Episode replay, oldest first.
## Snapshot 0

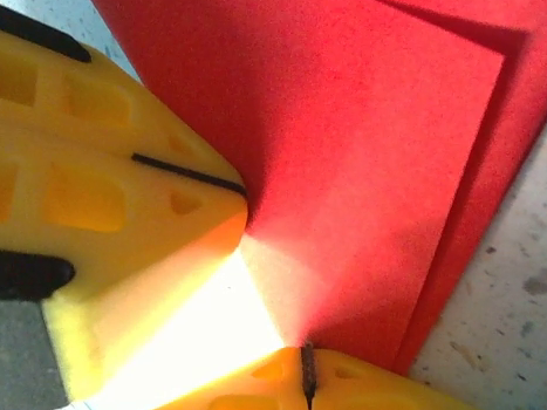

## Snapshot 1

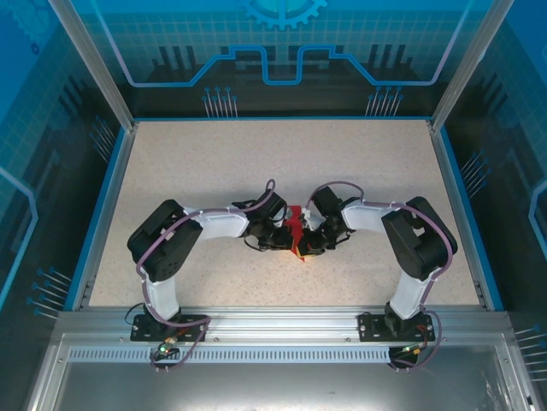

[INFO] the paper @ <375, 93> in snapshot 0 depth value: 0.059 meters
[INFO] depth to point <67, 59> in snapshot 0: 0.076 meters
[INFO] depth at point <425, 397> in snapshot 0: 0.067 meters
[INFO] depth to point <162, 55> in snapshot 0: 0.083 meters
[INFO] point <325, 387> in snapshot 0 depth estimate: 0.072 meters
